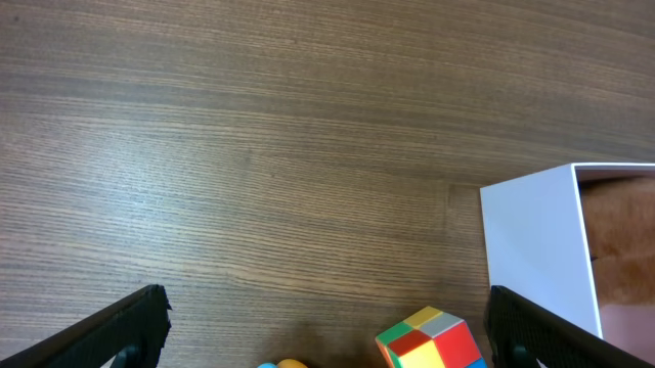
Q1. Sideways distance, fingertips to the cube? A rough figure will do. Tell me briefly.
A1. Probably 6 cm right.

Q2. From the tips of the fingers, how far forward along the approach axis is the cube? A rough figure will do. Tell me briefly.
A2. Roughly 7 cm ahead of the tips.

